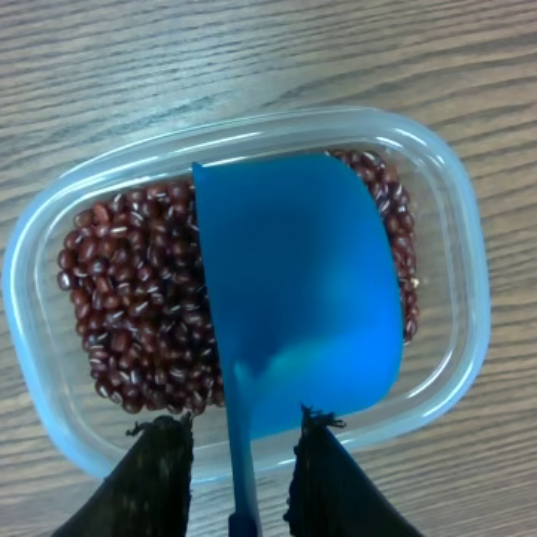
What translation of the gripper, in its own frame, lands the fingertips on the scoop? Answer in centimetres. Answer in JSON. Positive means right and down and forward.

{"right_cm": 1.2, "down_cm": -2.1, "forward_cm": 5.3}

